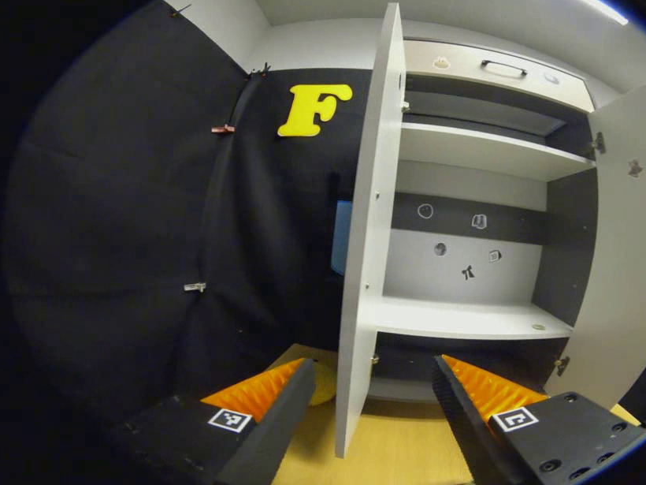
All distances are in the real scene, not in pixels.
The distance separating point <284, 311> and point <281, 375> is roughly 96.6 cm.
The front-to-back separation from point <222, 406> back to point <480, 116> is 45.8 cm.
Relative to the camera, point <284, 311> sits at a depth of 104.6 cm.
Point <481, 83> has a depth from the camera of 37.3 cm.
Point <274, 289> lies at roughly 104.5 cm from the camera.
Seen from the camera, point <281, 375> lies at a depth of 12.4 cm.
